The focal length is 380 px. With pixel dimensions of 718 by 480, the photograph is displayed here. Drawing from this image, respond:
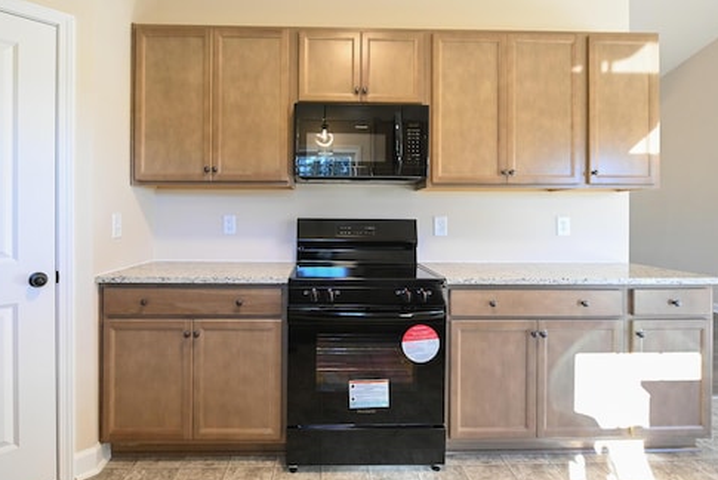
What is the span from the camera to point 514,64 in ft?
7.36

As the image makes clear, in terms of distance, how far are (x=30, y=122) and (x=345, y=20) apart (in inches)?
73.4

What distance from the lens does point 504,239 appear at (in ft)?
8.68

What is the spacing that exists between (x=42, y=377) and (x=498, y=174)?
2.53 metres

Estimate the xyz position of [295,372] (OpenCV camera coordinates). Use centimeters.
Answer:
(-32, 65, 191)

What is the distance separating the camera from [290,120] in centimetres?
215

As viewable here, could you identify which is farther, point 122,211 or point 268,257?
point 268,257

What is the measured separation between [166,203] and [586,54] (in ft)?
8.95

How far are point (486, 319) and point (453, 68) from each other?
1.41 metres

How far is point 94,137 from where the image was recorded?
1762 millimetres

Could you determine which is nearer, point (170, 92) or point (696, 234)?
point (170, 92)

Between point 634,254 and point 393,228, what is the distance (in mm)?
5556

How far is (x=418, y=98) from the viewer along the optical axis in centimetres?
221

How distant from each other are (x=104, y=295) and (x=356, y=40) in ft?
6.31

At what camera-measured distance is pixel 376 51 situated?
218cm

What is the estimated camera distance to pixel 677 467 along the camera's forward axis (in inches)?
83.2

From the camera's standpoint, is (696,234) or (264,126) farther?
(696,234)

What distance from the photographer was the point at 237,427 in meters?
1.94

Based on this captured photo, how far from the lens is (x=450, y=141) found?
7.36 feet

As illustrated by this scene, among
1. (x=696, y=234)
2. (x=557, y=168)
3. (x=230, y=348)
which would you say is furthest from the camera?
(x=696, y=234)

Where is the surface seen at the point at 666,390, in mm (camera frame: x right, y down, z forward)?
(1574, 766, 2136)

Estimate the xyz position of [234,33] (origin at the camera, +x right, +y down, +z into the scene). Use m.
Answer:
(-0.72, -1.18, 2.09)

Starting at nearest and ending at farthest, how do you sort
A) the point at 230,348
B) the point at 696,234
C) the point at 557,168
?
the point at 230,348 → the point at 557,168 → the point at 696,234
